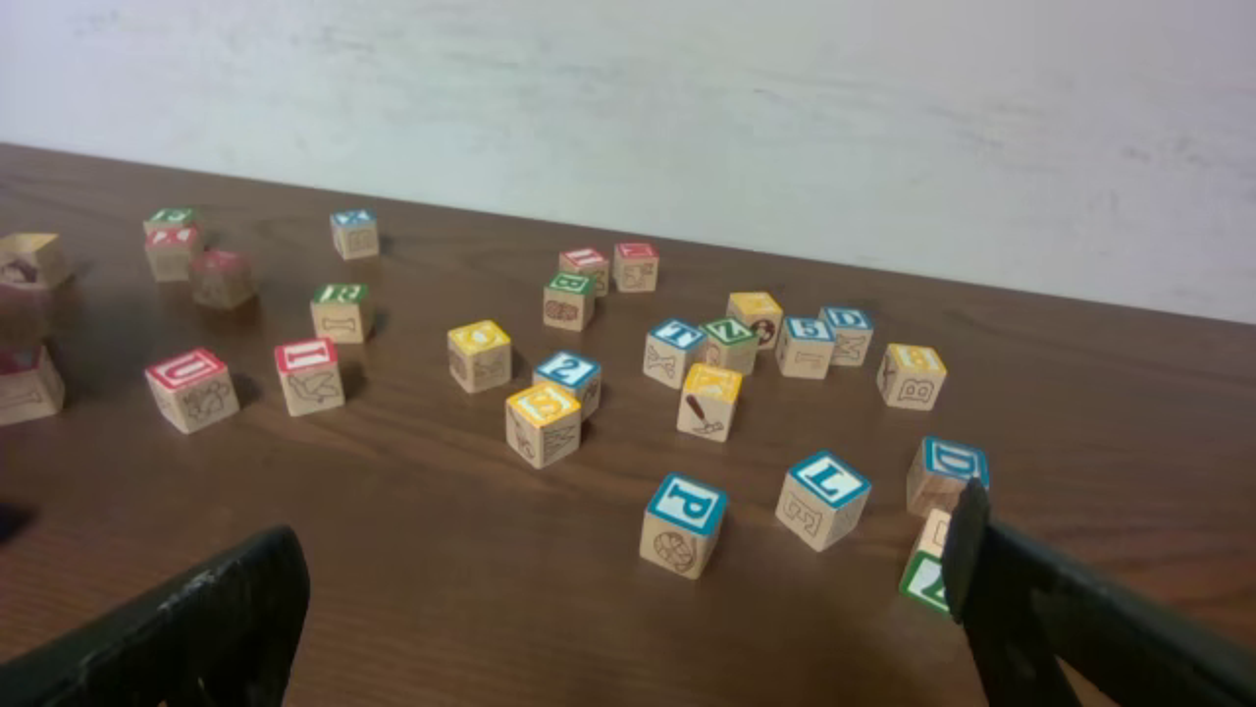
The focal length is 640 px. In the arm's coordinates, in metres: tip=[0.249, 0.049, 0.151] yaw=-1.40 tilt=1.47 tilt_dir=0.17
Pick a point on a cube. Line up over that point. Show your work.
Cube: at (827, 489)
Spot straight below the gripper: below the image
Offset right in the image ≈ 0.104 m
Offset up in the image ≈ 0.165 m
Image right, in the arm's axes = (cos(yaw), sin(yaw)) = (cos(-1.40), sin(-1.40)) = (0.170, -0.985)
Image up, in the arm's axes = (-sin(yaw), cos(yaw)) = (0.985, 0.170)
Move = offset right × image right + offset up × image up = 0.104 × (0.170, -0.985) + 0.165 × (0.985, 0.170) = (0.180, -0.074) m
New position = tip + move = (0.249, 0.049) + (0.180, -0.074) = (0.429, -0.025) m
Length of the move = √(0.180² + (-0.074)²) = 0.195 m
Lined up before moving (within 0.02 m)? 0.195 ≥ 0.02, so no
